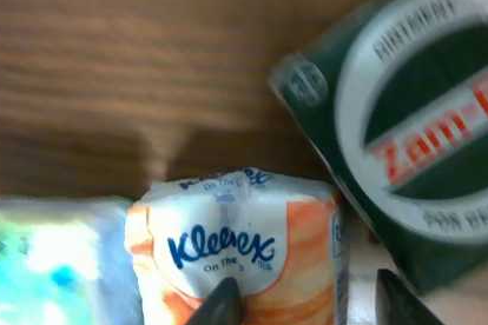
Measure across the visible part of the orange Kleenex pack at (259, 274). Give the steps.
True span ≈ 5.2 cm
Edge pixels: (138, 274), (345, 274)
Apparent span = 345 - 138 = 207 px
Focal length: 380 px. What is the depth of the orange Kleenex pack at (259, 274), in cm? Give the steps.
Depth = focal length × true span / apparent span = 380 × 5.2 / 207 = 9.5 cm
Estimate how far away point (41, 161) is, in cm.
11.9
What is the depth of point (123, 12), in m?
0.110
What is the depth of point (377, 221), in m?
0.084
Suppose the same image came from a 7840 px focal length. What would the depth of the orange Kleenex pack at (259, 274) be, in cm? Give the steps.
Depth = focal length × true span / apparent span = 7840 × 5.2 / 207 = 196.9 cm
